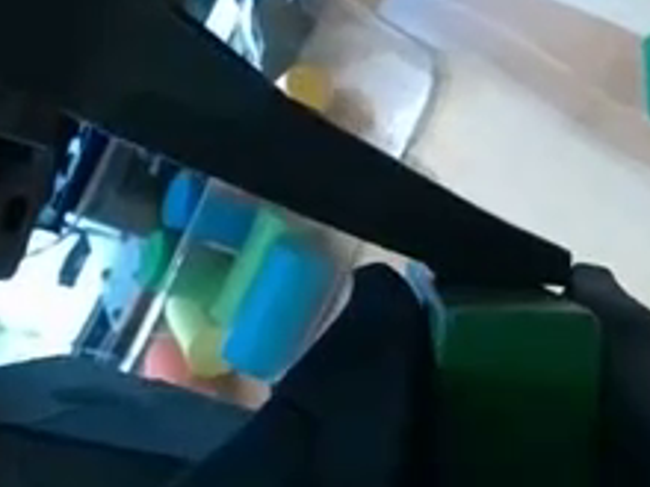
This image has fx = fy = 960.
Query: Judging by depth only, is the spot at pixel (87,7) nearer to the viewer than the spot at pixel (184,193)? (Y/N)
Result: Y
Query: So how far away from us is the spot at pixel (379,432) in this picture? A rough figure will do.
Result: 69mm
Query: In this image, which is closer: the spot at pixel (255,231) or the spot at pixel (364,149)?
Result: The spot at pixel (364,149)
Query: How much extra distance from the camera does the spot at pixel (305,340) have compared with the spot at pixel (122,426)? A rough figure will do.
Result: 346mm
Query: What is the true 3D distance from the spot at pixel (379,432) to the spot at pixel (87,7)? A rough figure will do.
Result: 57mm
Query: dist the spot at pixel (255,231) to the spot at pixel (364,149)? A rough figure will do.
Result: 384mm
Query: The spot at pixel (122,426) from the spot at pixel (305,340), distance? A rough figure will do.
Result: 347mm
